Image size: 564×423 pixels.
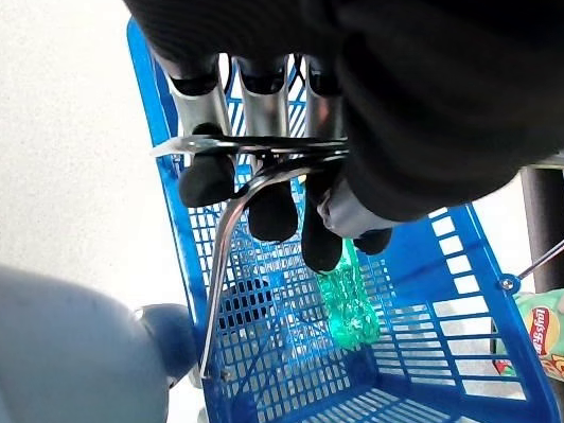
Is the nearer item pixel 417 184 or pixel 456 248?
pixel 417 184

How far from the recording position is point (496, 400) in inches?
12.66

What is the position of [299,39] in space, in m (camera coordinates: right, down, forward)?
(0.004, -0.037, 0.076)

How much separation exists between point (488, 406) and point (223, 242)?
1.132ft

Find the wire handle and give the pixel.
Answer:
[227,235]

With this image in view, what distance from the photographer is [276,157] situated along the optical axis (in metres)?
0.139

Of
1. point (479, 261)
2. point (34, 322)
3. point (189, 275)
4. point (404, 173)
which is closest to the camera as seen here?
point (404, 173)

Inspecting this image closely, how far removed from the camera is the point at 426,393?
1.244 feet

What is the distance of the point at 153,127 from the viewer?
0.872 feet

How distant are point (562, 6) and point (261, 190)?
0.115 metres

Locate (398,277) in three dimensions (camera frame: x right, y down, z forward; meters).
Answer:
(0.155, 0.089, 0.442)

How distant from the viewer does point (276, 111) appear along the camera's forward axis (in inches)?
5.72

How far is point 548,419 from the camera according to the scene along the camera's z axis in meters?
0.281

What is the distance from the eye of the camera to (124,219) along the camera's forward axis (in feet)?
1.422

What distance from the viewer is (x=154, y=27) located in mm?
78

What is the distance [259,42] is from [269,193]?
0.081 metres

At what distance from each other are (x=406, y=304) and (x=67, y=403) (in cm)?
40.3

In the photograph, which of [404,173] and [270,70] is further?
[270,70]
